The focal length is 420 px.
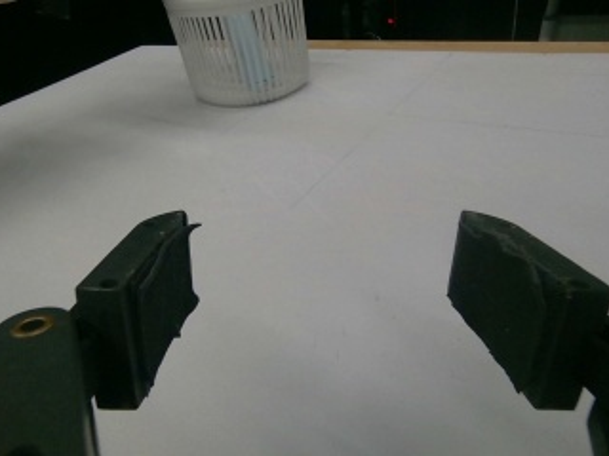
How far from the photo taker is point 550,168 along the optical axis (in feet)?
0.779

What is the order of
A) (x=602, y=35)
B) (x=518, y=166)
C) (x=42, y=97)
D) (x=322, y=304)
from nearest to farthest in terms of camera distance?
(x=322, y=304)
(x=518, y=166)
(x=42, y=97)
(x=602, y=35)

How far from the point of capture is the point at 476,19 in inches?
59.33

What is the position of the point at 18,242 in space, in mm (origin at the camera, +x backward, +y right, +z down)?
(-262, -187, 9)

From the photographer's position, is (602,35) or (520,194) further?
(602,35)

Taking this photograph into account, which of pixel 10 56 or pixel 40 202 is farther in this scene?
pixel 10 56

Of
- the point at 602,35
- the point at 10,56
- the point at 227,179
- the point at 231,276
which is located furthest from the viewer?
the point at 602,35

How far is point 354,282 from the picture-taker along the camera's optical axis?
0.633ft

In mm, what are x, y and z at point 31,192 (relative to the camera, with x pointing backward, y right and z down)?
(-314, -214, -28)

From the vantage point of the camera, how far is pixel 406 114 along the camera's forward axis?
0.320 m

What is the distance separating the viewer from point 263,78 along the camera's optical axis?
14.33 inches

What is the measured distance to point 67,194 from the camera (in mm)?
302

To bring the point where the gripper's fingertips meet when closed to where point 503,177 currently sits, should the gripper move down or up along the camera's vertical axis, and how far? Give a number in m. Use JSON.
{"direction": "up", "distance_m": 0.035}

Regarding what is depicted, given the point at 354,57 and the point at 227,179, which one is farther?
the point at 354,57

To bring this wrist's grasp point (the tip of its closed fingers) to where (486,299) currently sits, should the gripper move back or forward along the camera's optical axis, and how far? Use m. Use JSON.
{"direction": "back", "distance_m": 0.024}

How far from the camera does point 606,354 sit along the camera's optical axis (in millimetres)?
68

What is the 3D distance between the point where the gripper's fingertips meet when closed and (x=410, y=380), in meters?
0.071

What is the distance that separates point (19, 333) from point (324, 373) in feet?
0.381

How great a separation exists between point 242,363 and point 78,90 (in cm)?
49.6

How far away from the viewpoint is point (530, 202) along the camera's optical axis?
21.7 centimetres

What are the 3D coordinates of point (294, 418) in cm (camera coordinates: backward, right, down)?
(-14.6, -0.4, 6.8)

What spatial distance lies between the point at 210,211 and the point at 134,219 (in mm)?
52

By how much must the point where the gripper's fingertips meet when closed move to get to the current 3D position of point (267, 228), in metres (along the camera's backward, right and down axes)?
(-0.121, -0.026, -0.006)

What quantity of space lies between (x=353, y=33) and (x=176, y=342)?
1847 mm

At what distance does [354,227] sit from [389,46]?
0.343m

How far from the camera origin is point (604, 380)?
0.224 ft

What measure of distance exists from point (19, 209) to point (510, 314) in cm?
33.0
